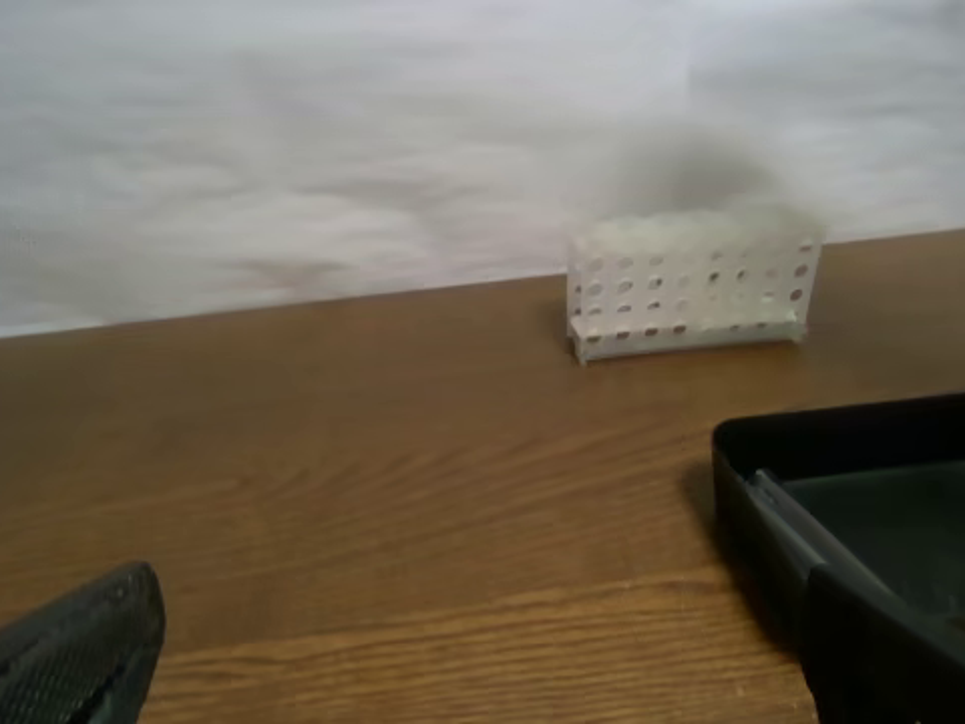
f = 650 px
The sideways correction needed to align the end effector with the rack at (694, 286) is 14.9 cm to the right.
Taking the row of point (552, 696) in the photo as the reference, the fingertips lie above it.
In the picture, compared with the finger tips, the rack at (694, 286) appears higher.
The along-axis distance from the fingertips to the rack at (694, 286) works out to 38.6 cm.
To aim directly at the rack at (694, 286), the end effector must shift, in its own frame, down.
